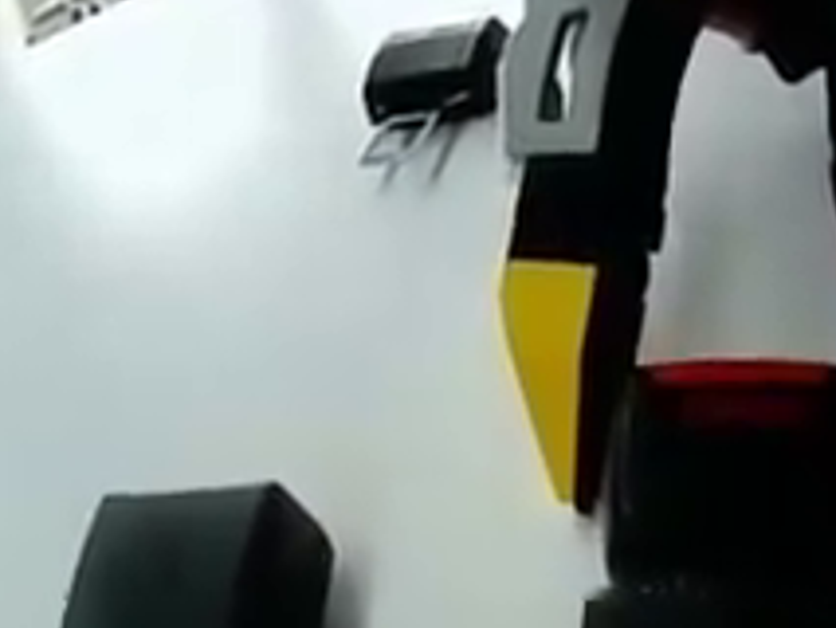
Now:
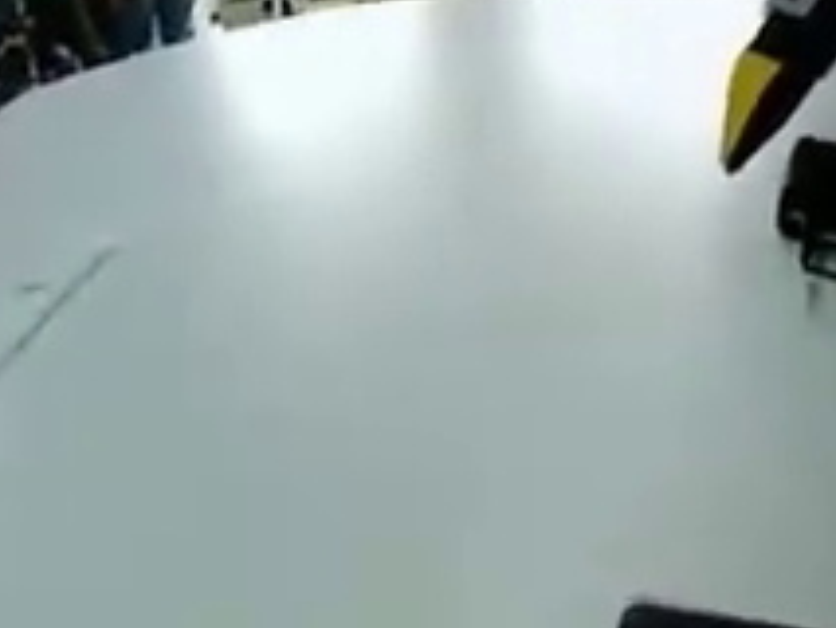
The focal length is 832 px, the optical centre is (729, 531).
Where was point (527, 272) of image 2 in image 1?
[152, 227]
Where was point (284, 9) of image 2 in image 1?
[92, 14]
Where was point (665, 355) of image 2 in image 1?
[237, 266]
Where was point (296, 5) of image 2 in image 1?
[103, 7]
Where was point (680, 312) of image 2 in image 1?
[261, 222]
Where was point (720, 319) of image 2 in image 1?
[291, 219]
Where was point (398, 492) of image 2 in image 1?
[33, 446]
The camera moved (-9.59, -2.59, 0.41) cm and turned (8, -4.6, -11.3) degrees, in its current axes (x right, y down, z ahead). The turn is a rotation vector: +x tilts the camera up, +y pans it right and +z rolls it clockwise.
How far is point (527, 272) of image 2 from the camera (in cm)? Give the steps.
In image 1: (152, 227)
Lens distortion: too large to triangulate
Depth ~ 24.9 cm
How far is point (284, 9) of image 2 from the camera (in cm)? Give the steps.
In image 1: (92, 14)
Lens distortion: too large to triangulate
Depth ~ 297.1 cm
